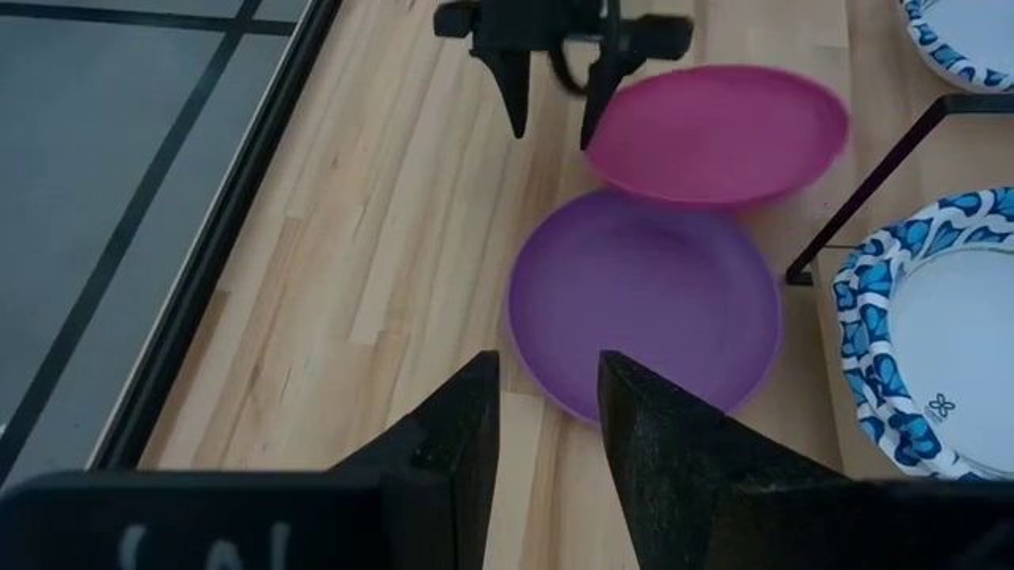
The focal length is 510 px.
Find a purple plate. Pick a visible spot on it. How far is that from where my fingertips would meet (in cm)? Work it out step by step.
Where the fingertips would meet: at (558, 380), depth: about 11.0 cm
Purple plate: at (642, 282), depth: about 40.0 cm
Ahead = object depth - fingertip depth = 40.0 - 11.0 = 29.0 cm
Right of the fingertips: about 9.3 cm
Down from the fingertips: about -2.5 cm
Total distance = sqrt(ahead^2 + right^2 + down^2) = sqrt(29.0^2 + 9.3^2 + (-2.5)^2) = 30.6 cm
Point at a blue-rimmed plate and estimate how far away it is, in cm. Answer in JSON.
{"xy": [924, 300], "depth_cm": 29.8}
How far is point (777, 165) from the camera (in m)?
0.38
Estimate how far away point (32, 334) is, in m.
1.44
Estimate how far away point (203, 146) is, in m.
1.70
